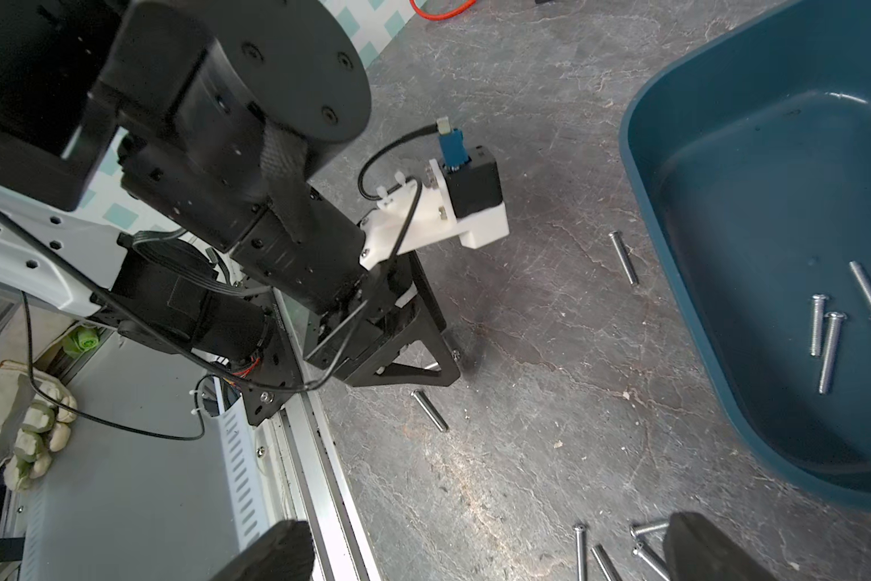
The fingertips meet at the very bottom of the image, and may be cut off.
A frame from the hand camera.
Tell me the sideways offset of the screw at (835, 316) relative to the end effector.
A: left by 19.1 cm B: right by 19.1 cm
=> B
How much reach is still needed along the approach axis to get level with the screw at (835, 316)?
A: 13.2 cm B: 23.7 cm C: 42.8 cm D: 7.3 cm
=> A
